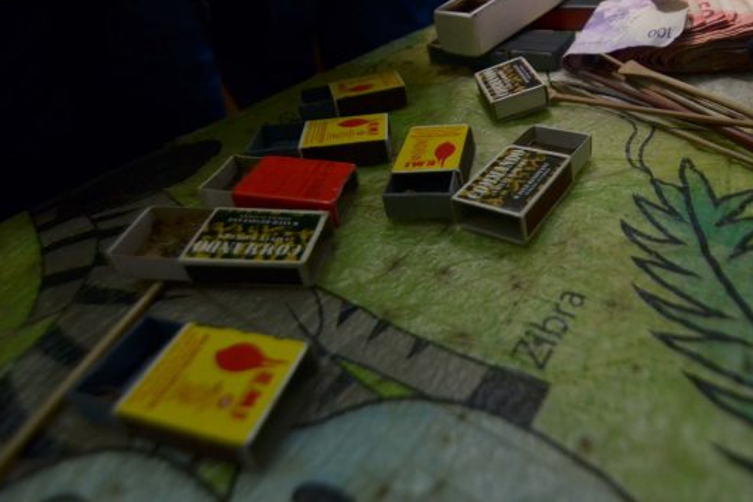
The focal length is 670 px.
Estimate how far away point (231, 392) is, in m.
0.239
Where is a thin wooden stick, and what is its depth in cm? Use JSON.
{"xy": [738, 123], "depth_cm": 33.7}
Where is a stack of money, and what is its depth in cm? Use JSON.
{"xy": [714, 30], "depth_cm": 40.7}
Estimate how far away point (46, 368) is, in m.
0.277
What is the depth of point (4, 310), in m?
0.308
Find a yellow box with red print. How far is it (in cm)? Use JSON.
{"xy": [203, 388], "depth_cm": 24.2}
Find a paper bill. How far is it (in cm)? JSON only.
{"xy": [630, 24], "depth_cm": 43.3}
